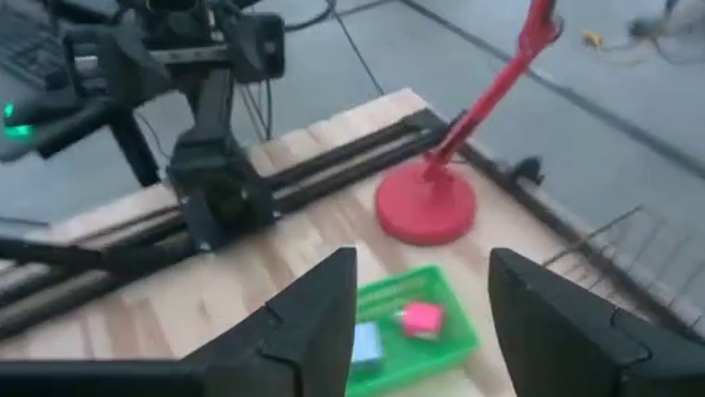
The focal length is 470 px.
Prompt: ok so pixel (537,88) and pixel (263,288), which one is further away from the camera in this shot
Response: Pixel (537,88)

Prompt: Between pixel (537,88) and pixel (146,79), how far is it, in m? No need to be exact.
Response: 2.3m

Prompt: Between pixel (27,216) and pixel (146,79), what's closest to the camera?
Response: Pixel (146,79)

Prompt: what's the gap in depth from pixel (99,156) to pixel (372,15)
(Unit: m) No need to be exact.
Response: 0.9m

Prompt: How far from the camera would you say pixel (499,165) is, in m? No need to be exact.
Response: 0.7m

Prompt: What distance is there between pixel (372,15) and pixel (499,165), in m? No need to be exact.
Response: 2.7m

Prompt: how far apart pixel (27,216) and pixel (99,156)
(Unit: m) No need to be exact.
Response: 0.4m

